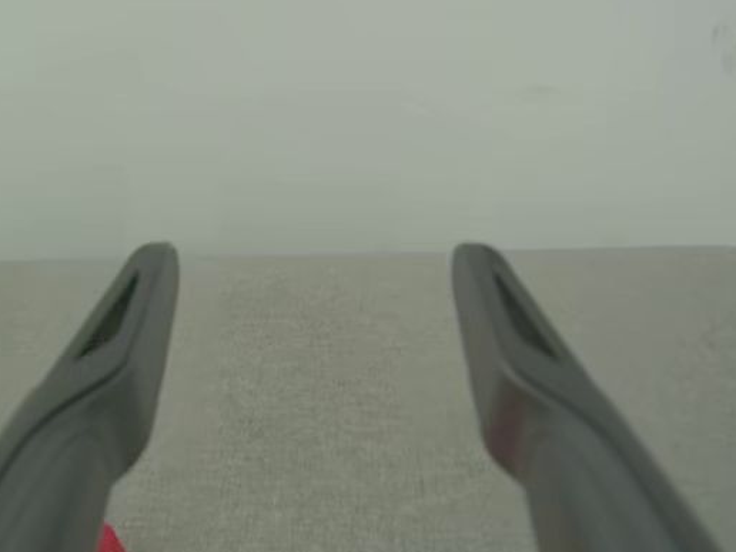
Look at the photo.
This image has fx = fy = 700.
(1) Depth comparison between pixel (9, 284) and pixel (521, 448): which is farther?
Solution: Pixel (9, 284)
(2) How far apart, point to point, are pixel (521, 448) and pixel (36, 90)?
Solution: 674 millimetres
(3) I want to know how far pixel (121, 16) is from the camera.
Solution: 602 millimetres
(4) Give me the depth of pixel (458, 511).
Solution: 284 millimetres
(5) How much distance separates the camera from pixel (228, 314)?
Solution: 418 millimetres
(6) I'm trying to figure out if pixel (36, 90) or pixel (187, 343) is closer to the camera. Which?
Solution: Pixel (187, 343)
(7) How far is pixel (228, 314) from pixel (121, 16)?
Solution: 349 millimetres
